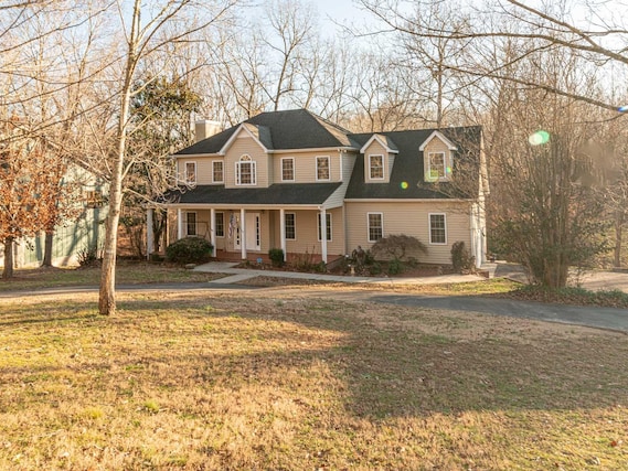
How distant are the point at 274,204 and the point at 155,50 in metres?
13.7

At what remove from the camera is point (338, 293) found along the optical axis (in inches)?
641

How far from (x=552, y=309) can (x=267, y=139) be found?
16750 mm

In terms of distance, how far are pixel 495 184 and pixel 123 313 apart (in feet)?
46.3

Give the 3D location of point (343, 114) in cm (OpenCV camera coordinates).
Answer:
(266, -1083, 4235)

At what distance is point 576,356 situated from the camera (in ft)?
27.4

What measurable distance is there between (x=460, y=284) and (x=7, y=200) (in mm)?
17374

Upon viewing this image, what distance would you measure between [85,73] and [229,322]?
5.57 metres

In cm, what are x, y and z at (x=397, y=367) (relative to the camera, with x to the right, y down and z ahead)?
(129, 203, 727)

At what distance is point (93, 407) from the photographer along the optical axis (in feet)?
17.9

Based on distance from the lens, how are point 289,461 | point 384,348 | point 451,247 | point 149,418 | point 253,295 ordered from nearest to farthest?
point 289,461, point 149,418, point 384,348, point 253,295, point 451,247

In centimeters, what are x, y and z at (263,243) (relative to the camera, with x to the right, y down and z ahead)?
(-272, 42, 2554)

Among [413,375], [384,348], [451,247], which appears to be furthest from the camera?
[451,247]

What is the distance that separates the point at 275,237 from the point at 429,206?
8.36 metres

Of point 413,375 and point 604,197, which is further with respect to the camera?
point 604,197

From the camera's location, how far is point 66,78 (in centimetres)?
686

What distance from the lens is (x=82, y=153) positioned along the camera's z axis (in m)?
10.3

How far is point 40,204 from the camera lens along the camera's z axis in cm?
1837

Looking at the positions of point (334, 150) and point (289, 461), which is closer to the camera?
point (289, 461)

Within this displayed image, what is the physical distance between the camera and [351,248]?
2413 centimetres

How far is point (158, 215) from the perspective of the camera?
89.5ft

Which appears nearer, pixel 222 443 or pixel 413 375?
pixel 222 443

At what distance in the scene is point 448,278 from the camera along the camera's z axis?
20.3m
